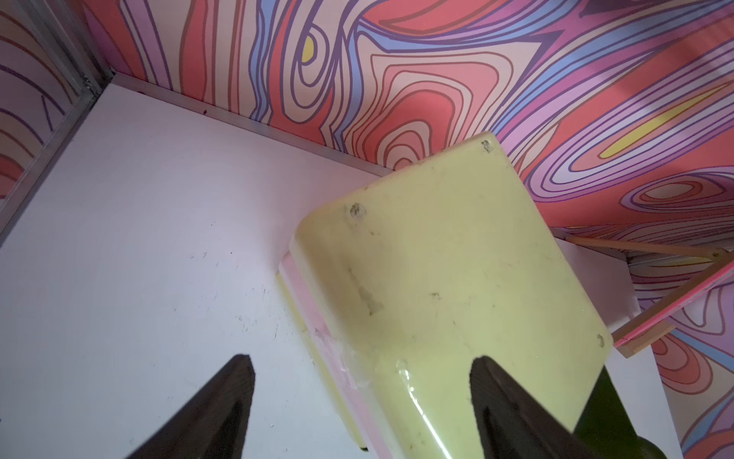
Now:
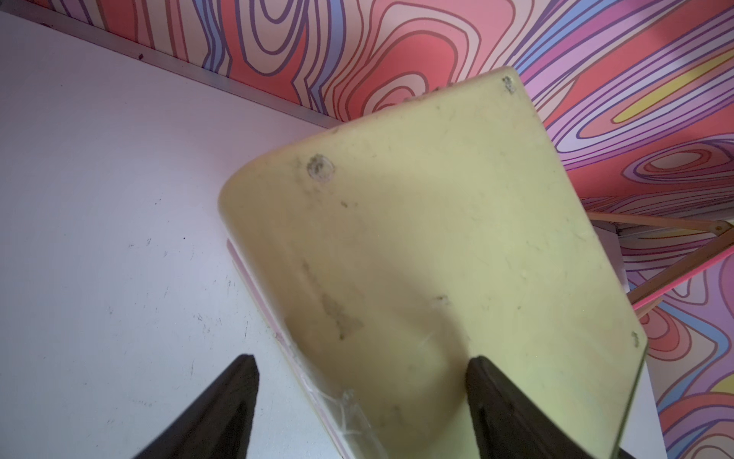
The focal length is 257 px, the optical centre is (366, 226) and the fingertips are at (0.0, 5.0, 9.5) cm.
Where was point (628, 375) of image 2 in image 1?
[595, 366]
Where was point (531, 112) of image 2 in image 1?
[507, 165]
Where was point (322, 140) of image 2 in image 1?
[358, 194]
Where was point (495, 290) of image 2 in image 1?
[475, 292]
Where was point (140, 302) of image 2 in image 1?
[196, 303]
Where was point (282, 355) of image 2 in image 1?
[309, 353]
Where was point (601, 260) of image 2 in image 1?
[568, 276]
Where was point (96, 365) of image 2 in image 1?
[161, 352]
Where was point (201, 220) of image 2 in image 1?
[245, 240]
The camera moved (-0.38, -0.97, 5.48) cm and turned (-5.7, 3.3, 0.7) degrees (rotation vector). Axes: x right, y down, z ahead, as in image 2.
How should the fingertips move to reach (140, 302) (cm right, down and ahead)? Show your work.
Same point in image 1: (196, 303)
Lens distortion: small
Without the rotation = (196, 303) rotated by (5.7, -3.3, -0.7) degrees = (179, 281)
Disparity in x = 179 - 140 = 39 px
Pixels from centre = 179 - 366 = -187 px
Depth = (focal length * move right - pixels from centre * move ahead) / disparity = (257 * (-0.38) - (-187) * 5.48) / 39 = (-97.66 - (-1024.76)) / 39 = 927.1 / 39 = 23.8 cm
Right of the camera ~ -21.1 cm
Down from the camera ~ 6.6 cm
From the fingertips = (right, down, depth) - fingertips = (-21.1, 6.6, 23.8) - (0.0, 5.0, 9.5) = (-21.1, 1.6, 14.3) cm
Between the fingers? no
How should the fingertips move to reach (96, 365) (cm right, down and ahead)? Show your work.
Same point in image 1: (161, 352)
Lens distortion: small
Without the rotation = (161, 352) rotated by (5.7, -3.3, -0.7) degrees = (147, 329)
Disparity in x = 147 - 96 = 51 px
Pixels from centre = 147 - 366 = -219 px
Depth = (focal length * move right - pixels from centre * move ahead) / disparity = (257 * (-0.38) - (-219) * 5.48) / 51 = (-97.66 - (-1200.12)) / 51 = 1102.46 / 51 = 21.6 cm
Right of the camera ~ -22.8 cm
Down from the camera ~ 11.0 cm
From the fingertips = (right, down, depth) - fingertips = (-22.8, 11.0, 21.6) - (0.0, 5.0, 9.5) = (-22.8, 6.0, 12.1) cm
Between the fingers? no
